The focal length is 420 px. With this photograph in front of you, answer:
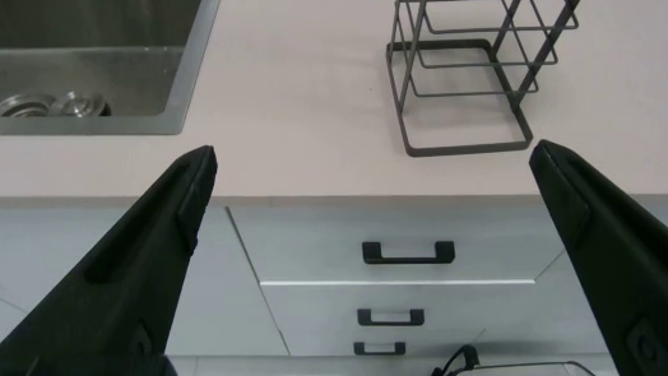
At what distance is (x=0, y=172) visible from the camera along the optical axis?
1.206 feet

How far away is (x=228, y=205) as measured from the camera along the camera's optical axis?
13.73 inches

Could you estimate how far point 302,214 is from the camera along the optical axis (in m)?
0.367

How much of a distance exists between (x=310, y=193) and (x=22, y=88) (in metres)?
0.621

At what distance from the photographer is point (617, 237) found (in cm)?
8.9

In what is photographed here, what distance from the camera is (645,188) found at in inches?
13.55

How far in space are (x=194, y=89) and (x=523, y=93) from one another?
1.046 ft

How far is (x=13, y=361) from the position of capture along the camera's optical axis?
0.218 ft

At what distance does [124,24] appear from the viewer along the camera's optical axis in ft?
2.267

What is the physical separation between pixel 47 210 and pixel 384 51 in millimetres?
363

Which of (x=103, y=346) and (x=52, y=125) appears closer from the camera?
(x=103, y=346)

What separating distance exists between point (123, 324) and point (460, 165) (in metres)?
0.320

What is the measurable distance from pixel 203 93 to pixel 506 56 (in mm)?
330

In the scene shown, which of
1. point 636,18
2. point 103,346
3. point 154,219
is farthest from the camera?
point 636,18

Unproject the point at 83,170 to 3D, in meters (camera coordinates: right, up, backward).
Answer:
(-0.214, 0.015, -0.364)

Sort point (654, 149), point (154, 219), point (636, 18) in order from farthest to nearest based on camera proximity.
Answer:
point (636, 18)
point (654, 149)
point (154, 219)

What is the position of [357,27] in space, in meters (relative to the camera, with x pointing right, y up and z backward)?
(0.028, 0.189, -0.490)

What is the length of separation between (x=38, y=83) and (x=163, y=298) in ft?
2.531

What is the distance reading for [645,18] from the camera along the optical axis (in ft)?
1.693

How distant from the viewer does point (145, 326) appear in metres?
0.085

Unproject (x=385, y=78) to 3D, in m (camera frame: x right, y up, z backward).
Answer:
(0.053, 0.114, -0.431)

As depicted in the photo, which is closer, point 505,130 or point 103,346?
point 103,346
